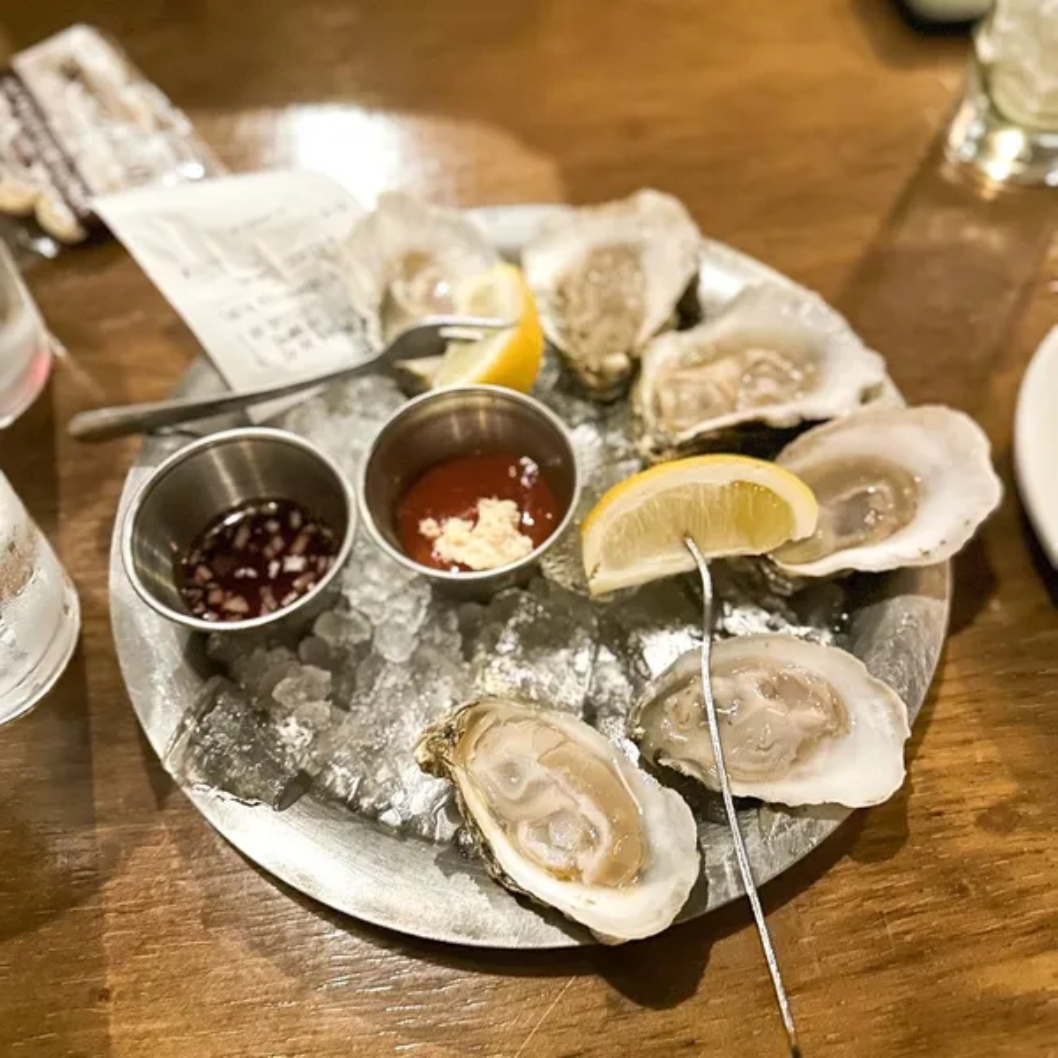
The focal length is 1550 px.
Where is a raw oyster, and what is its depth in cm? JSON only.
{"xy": [565, 815], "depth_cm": 41.7}
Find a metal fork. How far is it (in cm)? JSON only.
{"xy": [730, 801], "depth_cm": 41.4}
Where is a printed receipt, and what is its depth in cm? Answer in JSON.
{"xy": [251, 268], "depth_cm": 54.5}
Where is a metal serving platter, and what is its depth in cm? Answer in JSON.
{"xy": [434, 863], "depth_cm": 42.3}
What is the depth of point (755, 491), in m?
0.450
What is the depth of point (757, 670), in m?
0.440
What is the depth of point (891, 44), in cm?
64.8
